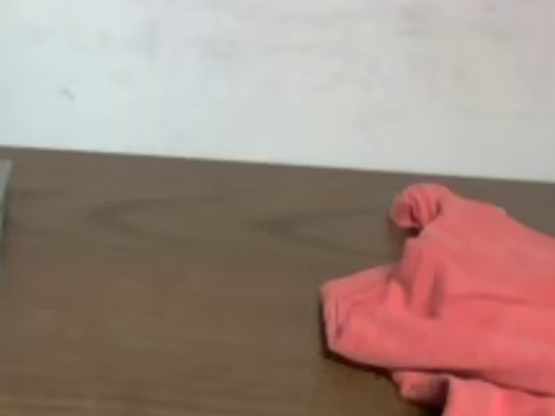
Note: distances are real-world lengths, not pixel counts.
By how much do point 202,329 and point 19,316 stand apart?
94 millimetres

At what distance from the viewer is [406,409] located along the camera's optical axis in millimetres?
407

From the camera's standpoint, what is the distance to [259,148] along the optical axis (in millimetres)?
637

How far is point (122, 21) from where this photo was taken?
1.866 ft

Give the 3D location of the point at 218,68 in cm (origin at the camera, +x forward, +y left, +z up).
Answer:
(60.1, 4.4, 9.7)

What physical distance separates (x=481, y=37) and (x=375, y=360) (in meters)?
0.301

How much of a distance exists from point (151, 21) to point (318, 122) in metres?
0.146

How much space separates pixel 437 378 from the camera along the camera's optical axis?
0.420m

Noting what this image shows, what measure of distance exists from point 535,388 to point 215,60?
11.99 inches

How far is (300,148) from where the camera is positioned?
64.5 cm

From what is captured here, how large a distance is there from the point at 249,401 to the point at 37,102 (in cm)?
29.7

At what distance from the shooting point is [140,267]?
1.555 ft

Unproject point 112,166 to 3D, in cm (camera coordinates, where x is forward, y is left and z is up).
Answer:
(58.6, 11.7, 2.9)

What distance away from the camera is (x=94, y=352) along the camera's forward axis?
0.392 m

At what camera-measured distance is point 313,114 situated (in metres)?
0.634

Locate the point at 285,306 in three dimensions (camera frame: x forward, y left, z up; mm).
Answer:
(468, -2, -54)

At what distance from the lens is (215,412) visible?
14.76 inches
